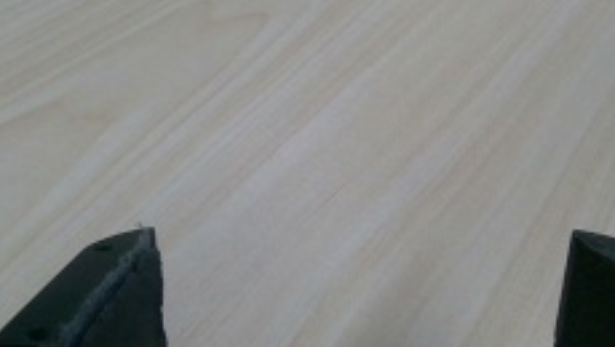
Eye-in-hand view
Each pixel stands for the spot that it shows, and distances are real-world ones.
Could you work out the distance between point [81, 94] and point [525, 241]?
15.7 cm
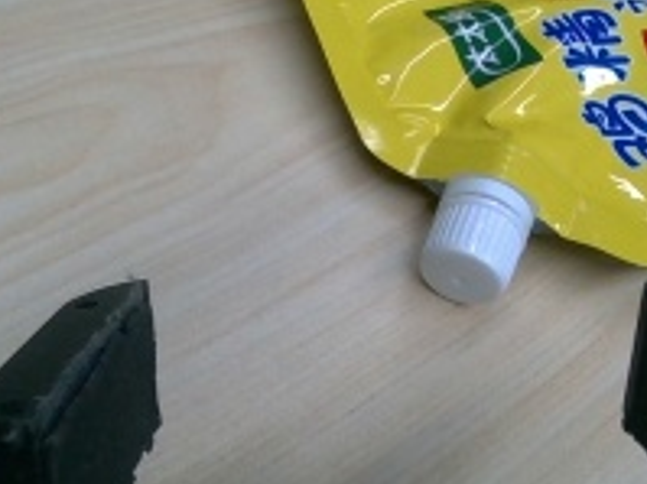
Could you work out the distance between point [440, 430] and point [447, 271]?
3.4 cm
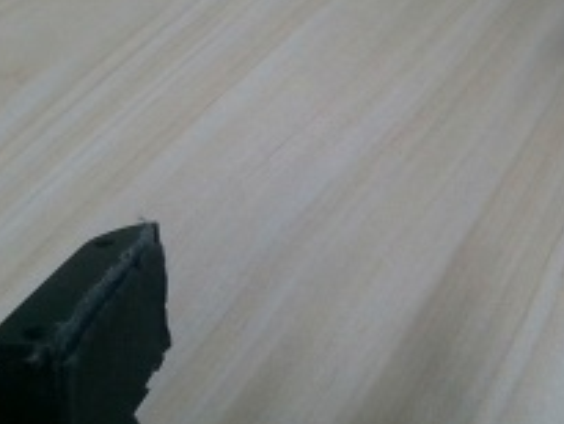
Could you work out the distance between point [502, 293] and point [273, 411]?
6.6 cm
